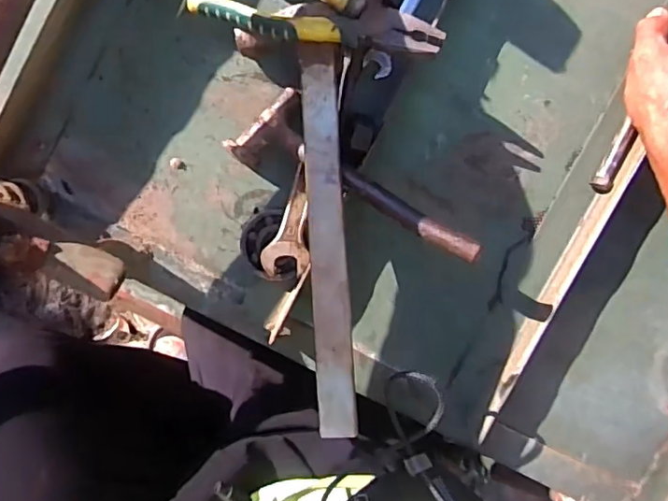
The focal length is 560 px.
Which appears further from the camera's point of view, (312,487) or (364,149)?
(312,487)

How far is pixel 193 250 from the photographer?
1.586 feet

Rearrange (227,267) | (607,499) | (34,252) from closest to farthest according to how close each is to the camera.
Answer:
(34,252) < (227,267) < (607,499)

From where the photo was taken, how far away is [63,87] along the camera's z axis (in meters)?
0.44

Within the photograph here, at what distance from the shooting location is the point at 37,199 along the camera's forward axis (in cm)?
45.2

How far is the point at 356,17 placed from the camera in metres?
0.40

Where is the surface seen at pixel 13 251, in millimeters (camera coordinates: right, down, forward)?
(-212, 1, 366)

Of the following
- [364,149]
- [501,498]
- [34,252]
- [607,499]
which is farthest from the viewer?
[501,498]

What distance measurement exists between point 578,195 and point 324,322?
0.855 feet

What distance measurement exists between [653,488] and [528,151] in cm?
35.1

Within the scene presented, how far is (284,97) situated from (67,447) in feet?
1.08

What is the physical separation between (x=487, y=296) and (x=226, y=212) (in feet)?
0.80

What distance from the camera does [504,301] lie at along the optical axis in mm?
507

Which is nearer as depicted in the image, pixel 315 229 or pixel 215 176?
pixel 315 229

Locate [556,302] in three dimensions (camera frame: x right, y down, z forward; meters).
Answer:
(0.189, 0.044, 0.477)

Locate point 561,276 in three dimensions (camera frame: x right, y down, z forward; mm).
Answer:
(200, 22, 492)

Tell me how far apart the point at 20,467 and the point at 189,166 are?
0.27 meters

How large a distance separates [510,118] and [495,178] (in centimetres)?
5.4

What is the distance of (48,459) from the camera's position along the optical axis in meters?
0.43

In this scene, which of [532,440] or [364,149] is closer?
[364,149]

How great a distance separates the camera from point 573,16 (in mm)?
468

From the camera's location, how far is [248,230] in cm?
46.7

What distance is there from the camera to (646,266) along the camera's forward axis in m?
0.51
